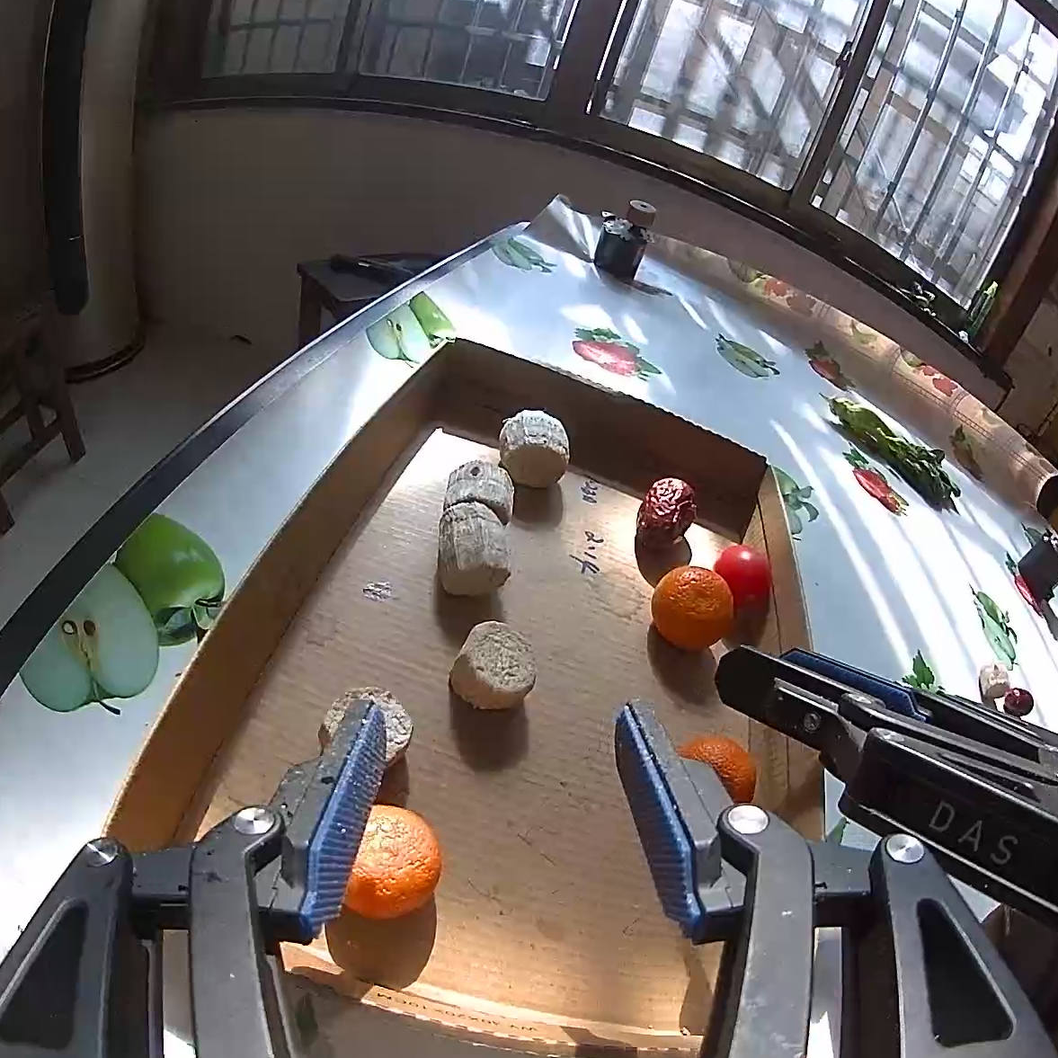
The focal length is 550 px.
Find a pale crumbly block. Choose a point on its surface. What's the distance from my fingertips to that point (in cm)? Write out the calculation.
Where the fingertips would meet: at (500, 711), depth ~ 13.1 cm
Pale crumbly block: at (495, 669), depth ~ 18.4 cm
Ahead = object depth - fingertip depth = 18.4 - 13.1 = 5.3 cm
Right of the fingertips ~ -0.2 cm
Down from the fingertips ~ 0.0 cm
Straight-line distance = sqrt(ahead**2 + right**2 + down**2) = sqrt(5.3**2 + (-0.2)**2 + 0.0**2) = 5.3 cm
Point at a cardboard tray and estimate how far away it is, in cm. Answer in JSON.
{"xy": [546, 945], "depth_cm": 14.5}
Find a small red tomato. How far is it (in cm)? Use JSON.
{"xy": [745, 567], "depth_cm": 25.0}
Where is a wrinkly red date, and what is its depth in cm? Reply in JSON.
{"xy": [671, 507], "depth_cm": 26.2}
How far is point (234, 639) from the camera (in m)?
0.16
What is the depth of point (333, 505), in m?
0.22
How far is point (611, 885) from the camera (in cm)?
16.2
